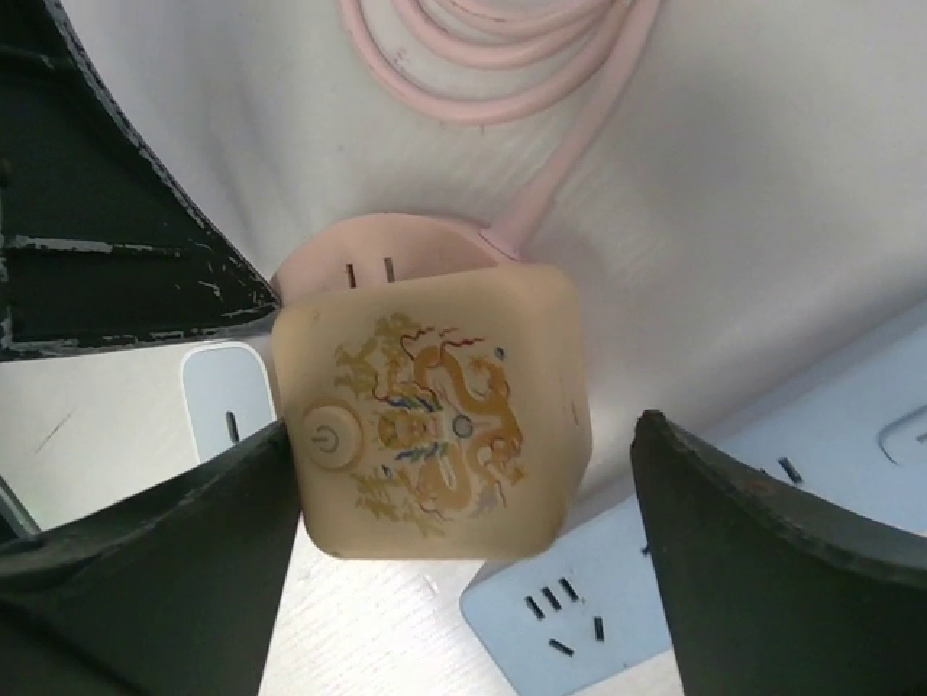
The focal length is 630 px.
1. If the photo were rotated 180 degrees, would the beige cube plug be to the left or right of the light blue power strip?
right
2. Which side of the beige cube plug is the light blue power strip on, left or right?
right
